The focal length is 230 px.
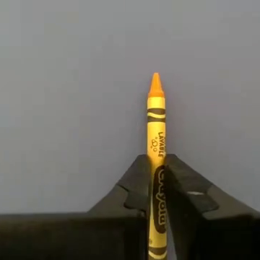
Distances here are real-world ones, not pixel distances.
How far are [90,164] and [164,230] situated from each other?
0.046 meters

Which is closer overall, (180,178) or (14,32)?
(180,178)

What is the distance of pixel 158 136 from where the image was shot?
0.102 metres

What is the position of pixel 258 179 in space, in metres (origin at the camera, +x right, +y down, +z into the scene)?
(0.060, 0.023, 0.108)

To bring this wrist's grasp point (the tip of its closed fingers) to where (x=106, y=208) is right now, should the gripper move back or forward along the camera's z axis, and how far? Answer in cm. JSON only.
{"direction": "back", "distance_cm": 4.8}

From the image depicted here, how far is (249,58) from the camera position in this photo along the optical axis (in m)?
0.118

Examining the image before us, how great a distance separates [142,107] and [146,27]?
4.4 cm

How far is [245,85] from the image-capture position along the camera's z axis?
11.6 centimetres

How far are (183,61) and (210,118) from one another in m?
0.033

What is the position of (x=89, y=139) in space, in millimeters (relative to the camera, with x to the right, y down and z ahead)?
(-20, 4, 117)

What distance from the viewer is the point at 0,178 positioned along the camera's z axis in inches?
4.58

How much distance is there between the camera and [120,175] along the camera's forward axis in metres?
0.113

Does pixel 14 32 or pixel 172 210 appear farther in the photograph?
pixel 14 32

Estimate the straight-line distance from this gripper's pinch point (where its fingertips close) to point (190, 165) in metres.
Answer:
0.016

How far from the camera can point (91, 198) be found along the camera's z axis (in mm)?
112

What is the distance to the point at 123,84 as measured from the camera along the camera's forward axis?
12.0cm

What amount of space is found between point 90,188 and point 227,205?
0.069m

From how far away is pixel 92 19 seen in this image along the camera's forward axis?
12.7cm

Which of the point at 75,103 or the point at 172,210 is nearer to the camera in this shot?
the point at 172,210

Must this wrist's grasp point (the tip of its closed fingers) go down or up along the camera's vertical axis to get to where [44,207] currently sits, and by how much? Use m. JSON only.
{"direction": "down", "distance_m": 0.019}

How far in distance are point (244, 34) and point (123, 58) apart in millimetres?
65

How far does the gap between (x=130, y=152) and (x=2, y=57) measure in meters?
0.086

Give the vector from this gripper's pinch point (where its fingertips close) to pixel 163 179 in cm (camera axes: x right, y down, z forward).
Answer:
(0.1, 0.3, -0.9)

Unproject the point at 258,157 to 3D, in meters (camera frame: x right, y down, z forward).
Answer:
(0.061, 0.013, 0.110)

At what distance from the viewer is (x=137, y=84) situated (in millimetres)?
120
